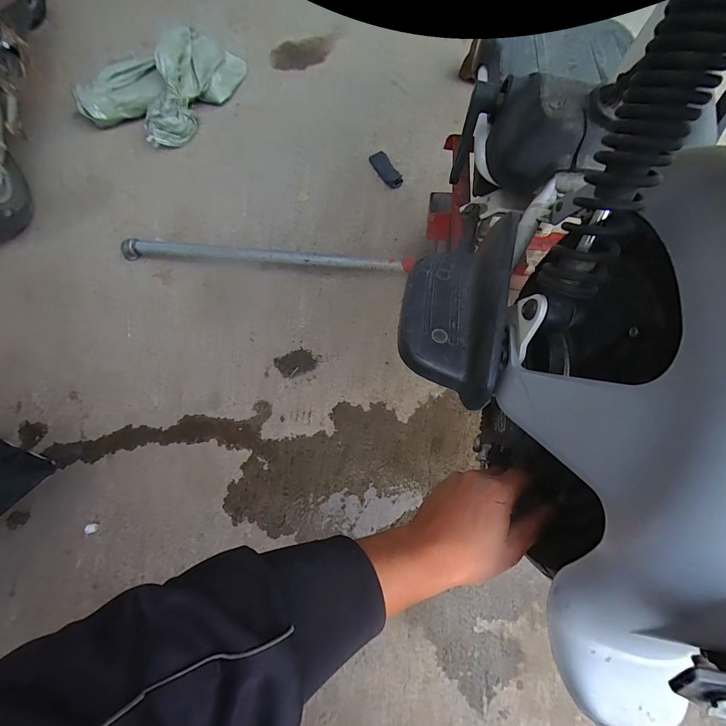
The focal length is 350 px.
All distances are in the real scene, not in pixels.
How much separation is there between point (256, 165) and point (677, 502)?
113.6 cm

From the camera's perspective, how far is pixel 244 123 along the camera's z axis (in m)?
1.111

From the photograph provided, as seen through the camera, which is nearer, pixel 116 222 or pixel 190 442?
pixel 190 442

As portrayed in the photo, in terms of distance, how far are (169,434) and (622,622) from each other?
714mm

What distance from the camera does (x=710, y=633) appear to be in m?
0.178

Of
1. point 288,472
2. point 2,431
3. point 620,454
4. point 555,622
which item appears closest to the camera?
point 620,454

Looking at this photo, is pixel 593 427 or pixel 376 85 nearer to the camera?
pixel 593 427

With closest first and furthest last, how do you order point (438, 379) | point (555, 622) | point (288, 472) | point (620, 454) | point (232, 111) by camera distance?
point (620, 454), point (555, 622), point (438, 379), point (288, 472), point (232, 111)

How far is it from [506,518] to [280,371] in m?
0.545

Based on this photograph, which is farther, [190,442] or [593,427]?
[190,442]

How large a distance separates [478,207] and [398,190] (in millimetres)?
474

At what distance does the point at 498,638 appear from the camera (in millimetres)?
521

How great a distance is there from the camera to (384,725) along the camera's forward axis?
0.484 metres

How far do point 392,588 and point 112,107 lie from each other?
5.018ft

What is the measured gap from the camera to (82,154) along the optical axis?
3.330ft

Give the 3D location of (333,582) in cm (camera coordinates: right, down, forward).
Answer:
(-1.9, 13.8, 21.9)

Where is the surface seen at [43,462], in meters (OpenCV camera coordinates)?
(-0.458, 0.143, 0.499)

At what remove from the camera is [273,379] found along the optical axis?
2.383 feet

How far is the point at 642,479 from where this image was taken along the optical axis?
201 mm

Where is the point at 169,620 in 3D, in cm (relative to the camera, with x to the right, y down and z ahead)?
(-9.8, 13.1, 17.6)

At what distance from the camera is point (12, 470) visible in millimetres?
465

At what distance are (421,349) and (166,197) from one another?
38.49 inches

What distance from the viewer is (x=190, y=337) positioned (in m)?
0.773
